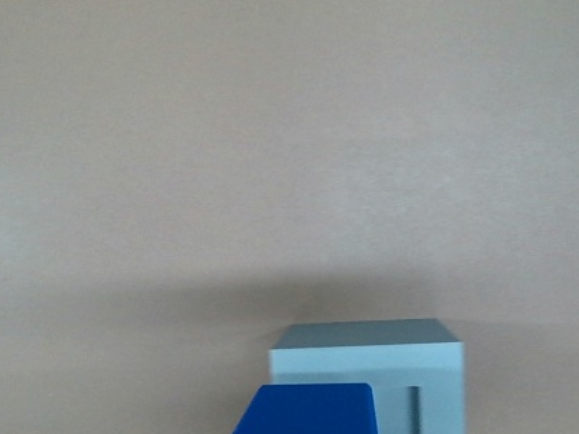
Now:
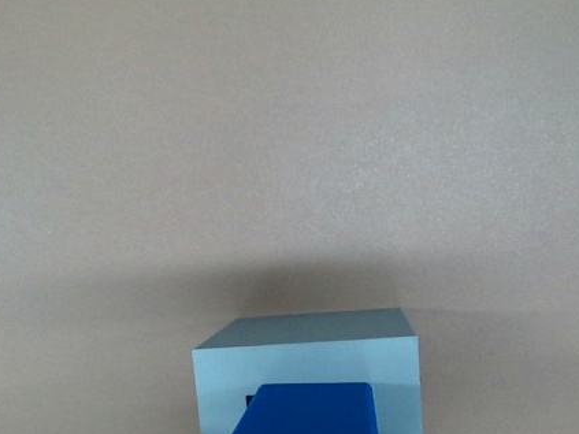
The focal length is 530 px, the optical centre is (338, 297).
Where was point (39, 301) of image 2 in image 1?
[114, 306]
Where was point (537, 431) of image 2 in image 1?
[555, 431]
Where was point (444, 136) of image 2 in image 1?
[478, 169]
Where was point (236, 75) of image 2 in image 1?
[298, 113]
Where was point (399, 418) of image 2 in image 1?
[444, 410]
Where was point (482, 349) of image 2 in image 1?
[508, 357]
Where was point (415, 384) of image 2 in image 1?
[459, 381]
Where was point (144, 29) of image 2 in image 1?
[219, 71]
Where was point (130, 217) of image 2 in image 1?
[200, 233]
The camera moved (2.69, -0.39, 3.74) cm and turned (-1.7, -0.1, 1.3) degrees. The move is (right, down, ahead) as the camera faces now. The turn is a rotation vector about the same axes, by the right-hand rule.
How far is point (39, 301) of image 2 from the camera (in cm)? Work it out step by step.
Match in image 1: (114, 306)
Lens distortion: small
Corrected for the turn = (114, 306) rotated by (1.7, 0.1, -1.3) degrees = (115, 295)
Shift in x = 115 - 39 = 76 px
Pixels from centre = 115 - 338 = -223 px
Depth = (focal length × move right - pixels from centre × move ahead) / shift = (530 × 2.69 - (-223) × 3.74) / 76 = (1425.7 - (-834.02)) / 76 = 2259.72 / 76 = 29.7 cm
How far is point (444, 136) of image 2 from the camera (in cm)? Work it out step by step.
Match in image 1: (478, 169)
Lens distortion: small
Corrected for the turn = (478, 169) rotated by (1.7, 0.1, -1.3) degrees = (477, 149)
Shift in x = 477 - 444 = 33 px
Pixels from centre = 477 - 338 = 139 px
Depth = (focal length × move right - pixels from centre × move ahead) / shift = (530 × 2.69 - 139 × 3.74) / 33 = (1425.7 - 519.86) / 33 = 905.84 / 33 = 27.4 cm
